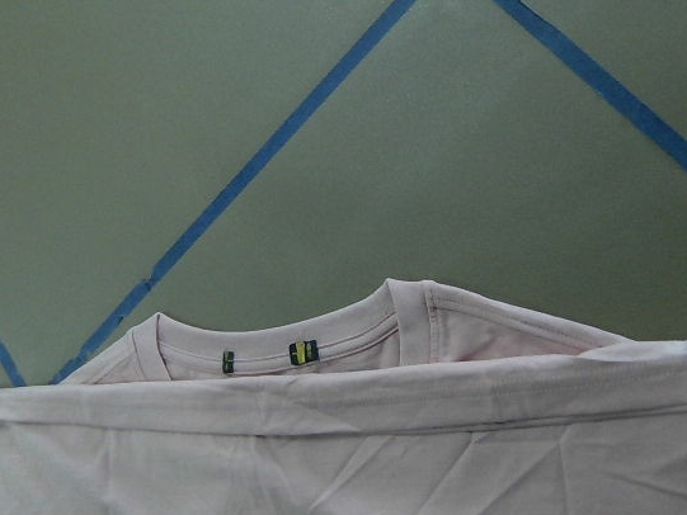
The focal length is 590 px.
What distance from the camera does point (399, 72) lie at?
31.5 cm

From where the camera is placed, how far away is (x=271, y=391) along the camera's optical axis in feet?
1.088

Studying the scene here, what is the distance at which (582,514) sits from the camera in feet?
0.879

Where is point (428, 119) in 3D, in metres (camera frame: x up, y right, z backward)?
(0.073, 0.045, -0.307)

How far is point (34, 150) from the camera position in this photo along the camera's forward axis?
0.421 metres

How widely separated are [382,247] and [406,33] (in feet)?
0.385

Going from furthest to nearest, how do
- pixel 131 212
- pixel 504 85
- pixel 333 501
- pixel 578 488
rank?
pixel 131 212 → pixel 333 501 → pixel 504 85 → pixel 578 488

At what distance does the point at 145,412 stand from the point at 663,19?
0.354 metres

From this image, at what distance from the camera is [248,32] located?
1.169 feet

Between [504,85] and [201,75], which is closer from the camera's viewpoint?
[504,85]

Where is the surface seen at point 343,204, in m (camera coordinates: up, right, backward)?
(0.029, 0.000, -0.324)

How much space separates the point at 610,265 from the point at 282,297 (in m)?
0.173

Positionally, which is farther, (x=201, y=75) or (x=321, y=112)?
(x=201, y=75)

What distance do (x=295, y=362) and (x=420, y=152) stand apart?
13.4 cm

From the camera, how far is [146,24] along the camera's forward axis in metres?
0.389

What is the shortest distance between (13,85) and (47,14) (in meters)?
0.058

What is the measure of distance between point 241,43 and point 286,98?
49mm

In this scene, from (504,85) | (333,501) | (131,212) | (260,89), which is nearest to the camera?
(504,85)

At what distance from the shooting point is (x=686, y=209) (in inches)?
10.14

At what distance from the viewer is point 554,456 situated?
274 millimetres

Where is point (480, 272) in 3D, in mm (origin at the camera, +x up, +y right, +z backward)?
(-7, 69, -293)

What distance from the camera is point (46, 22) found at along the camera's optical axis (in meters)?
0.426

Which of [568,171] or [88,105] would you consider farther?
[88,105]
